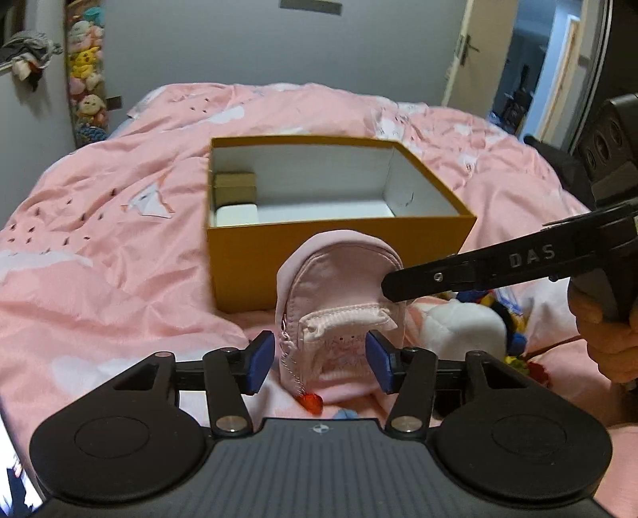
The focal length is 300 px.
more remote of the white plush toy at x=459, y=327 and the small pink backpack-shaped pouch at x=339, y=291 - the white plush toy
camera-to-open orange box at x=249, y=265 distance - 0.27 meters
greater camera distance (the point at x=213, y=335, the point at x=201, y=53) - the point at x=201, y=53
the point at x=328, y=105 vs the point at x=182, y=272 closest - the point at x=182, y=272
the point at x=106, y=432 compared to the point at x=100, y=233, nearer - the point at x=106, y=432
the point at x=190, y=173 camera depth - 0.44 meters
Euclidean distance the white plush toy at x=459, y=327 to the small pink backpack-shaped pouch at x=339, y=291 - 0.13 meters
